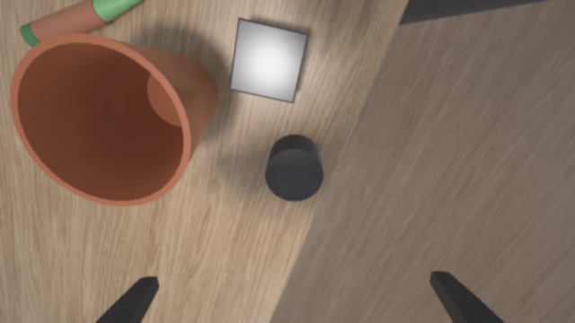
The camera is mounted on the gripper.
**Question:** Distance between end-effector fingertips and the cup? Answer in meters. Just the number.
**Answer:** 0.140

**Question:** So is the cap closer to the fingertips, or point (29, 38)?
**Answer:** cap

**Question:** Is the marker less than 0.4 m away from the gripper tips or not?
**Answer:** Yes.

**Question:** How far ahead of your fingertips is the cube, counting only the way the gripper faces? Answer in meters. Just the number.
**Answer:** 0.085

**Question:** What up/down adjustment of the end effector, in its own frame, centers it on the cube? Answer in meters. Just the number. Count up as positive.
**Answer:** 0.071

